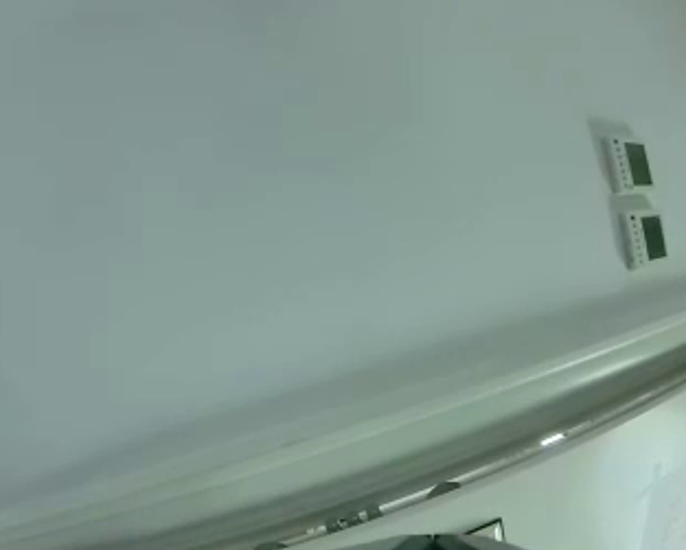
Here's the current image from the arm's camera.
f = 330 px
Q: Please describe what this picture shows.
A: The picture shows a tilted view of a plain pale wall with two small control panels mounted on it and a long, pale, curving rail-like strip running below them.
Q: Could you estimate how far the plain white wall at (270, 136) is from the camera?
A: About 0.372 m.
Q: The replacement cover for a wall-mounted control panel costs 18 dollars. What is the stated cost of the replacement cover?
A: The replacement cover costs 18 dollars.
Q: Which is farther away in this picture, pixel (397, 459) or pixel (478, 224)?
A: Pixel (478, 224).
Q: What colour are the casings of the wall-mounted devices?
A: The casings are white.
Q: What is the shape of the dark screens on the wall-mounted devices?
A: Rectangular
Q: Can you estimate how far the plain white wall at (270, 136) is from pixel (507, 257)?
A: About 0.297 m.
